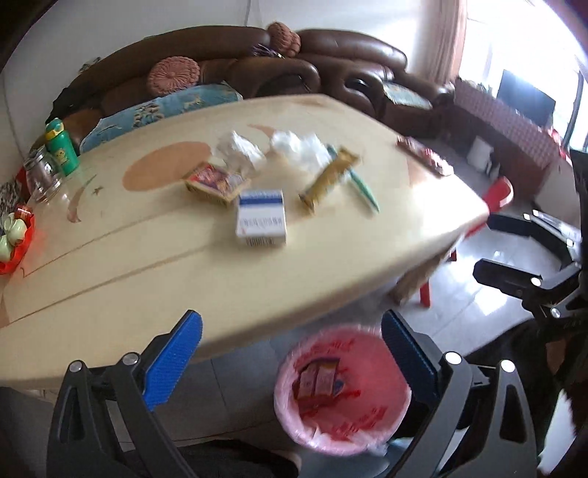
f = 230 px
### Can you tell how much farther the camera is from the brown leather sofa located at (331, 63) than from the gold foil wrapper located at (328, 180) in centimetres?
78

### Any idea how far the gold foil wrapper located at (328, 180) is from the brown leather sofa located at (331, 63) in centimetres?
137

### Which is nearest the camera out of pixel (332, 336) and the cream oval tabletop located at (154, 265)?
cream oval tabletop located at (154, 265)

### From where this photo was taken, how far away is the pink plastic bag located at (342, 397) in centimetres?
50

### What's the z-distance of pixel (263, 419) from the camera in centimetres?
49

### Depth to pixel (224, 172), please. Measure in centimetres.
33

